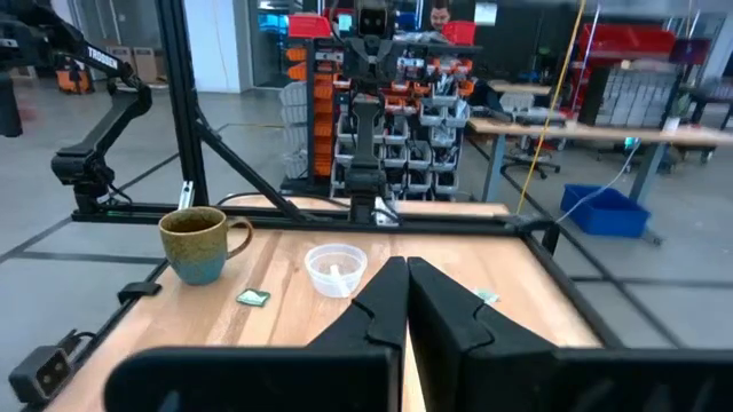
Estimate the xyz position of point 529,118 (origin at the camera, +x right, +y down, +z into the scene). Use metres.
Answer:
(1.001, -0.548, 2.272)

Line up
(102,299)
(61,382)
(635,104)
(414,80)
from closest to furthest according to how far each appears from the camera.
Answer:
(61,382)
(102,299)
(414,80)
(635,104)

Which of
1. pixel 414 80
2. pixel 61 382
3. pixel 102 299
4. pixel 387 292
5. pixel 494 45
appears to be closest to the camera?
pixel 387 292

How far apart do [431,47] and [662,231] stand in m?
2.158

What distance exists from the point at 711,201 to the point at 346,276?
399.4 centimetres

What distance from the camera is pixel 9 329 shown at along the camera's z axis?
1.526 meters

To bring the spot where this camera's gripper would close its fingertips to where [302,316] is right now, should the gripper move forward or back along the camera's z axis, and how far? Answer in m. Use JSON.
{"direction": "forward", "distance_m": 0.457}

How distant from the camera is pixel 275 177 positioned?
9.549 ft

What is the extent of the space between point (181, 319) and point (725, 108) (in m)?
5.569

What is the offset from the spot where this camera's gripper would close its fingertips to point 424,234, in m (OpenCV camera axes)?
(0.114, 0.041, 0.706)

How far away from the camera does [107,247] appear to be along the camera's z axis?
2.083 m

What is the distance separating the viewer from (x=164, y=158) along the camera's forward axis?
132.02 inches

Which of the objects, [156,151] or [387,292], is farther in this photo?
[156,151]

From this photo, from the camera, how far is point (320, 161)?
105.75 inches

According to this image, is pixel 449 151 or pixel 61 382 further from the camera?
pixel 449 151

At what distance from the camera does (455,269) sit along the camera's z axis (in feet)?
2.305

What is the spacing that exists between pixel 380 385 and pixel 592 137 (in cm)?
257.7

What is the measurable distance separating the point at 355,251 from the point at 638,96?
2453 millimetres

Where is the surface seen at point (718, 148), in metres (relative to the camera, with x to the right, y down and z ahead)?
(4.516, -0.757, 4.706)

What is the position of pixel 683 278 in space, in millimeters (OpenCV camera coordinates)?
(1830, 417, 2119)

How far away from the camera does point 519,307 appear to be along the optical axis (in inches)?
24.15

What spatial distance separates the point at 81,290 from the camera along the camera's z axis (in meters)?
1.753

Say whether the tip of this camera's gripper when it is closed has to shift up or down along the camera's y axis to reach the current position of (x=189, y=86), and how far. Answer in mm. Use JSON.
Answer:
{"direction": "up", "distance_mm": 248}

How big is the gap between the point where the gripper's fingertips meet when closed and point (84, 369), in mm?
542

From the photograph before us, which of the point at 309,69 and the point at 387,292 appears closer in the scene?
the point at 387,292

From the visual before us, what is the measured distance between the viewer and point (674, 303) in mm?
1910

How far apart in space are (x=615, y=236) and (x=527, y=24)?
7.769 feet
